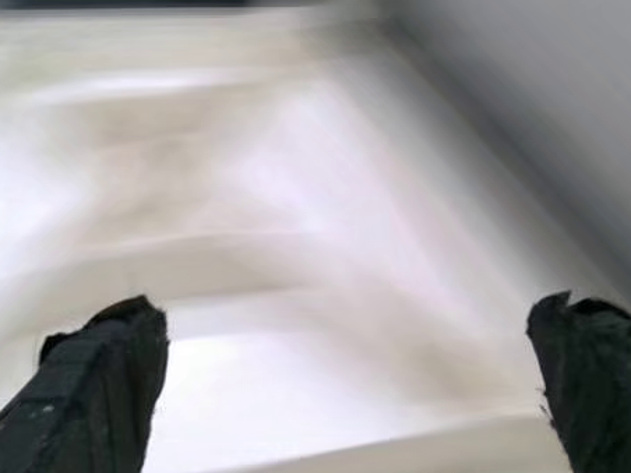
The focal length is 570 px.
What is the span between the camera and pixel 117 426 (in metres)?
0.076

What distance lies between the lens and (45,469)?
0.190 feet

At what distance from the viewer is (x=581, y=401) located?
0.270 feet

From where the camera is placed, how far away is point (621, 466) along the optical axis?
71 millimetres

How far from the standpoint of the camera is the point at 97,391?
0.071 metres

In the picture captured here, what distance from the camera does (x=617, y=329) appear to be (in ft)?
0.259

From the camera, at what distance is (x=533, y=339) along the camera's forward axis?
10.2cm

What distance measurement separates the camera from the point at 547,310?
95mm

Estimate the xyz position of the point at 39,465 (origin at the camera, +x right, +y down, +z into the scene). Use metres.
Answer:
(-0.029, 0.024, 0.057)

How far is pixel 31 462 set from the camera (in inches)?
2.24
